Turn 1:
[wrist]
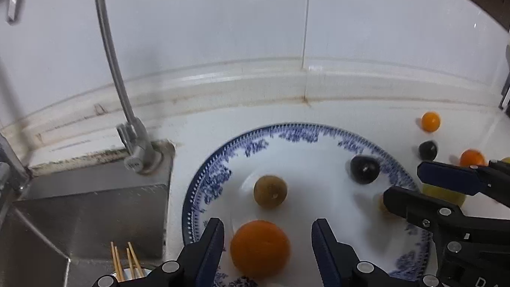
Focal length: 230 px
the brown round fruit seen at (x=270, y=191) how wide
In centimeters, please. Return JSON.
{"result_cm": 2.8}
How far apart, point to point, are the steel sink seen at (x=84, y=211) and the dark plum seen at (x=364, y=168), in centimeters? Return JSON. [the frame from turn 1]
{"result_cm": 31.1}
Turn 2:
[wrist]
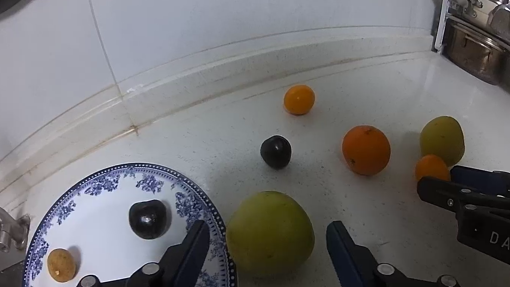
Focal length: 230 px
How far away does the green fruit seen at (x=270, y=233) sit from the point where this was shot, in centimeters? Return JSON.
{"result_cm": 10.7}
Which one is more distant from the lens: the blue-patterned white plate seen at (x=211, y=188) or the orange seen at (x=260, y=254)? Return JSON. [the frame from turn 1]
{"result": "blue-patterned white plate"}
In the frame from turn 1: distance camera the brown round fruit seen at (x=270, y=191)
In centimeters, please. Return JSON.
{"result_cm": 18.1}
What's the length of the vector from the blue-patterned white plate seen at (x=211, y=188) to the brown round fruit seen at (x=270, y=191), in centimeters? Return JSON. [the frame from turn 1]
{"result_cm": 5.5}
